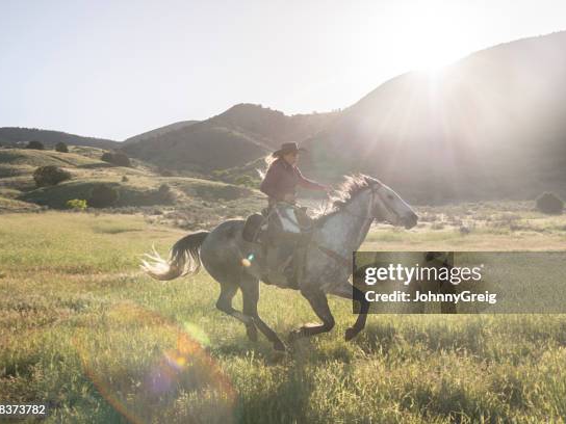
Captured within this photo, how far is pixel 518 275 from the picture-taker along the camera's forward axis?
516 inches

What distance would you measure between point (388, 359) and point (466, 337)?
189 centimetres

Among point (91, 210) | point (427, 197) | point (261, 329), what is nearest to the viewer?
point (261, 329)

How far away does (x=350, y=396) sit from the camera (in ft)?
14.0

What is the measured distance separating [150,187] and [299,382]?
67851 millimetres

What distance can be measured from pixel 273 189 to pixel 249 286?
1.82m

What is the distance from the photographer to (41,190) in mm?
64848

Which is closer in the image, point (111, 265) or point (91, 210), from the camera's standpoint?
point (111, 265)

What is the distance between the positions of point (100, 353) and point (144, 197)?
62.0m

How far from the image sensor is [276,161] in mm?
6757

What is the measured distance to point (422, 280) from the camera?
11.9 m

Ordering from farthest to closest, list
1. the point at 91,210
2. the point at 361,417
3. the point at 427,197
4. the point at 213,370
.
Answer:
1. the point at 427,197
2. the point at 91,210
3. the point at 213,370
4. the point at 361,417

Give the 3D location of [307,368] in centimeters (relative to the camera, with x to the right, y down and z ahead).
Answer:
(32, 207, 526)

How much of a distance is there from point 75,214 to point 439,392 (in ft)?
157

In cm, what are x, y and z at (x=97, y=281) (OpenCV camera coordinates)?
(-586, 219, 1278)

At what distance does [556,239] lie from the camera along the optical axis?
24316 mm

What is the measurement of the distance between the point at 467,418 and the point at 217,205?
2330 inches

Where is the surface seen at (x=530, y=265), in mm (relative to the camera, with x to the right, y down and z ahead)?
(10025, 2177, 15846)

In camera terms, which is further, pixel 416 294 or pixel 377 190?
pixel 416 294

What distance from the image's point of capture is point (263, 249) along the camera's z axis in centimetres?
677

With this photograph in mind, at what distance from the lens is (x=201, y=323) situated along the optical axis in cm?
763

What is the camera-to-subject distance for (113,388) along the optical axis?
4.92 m
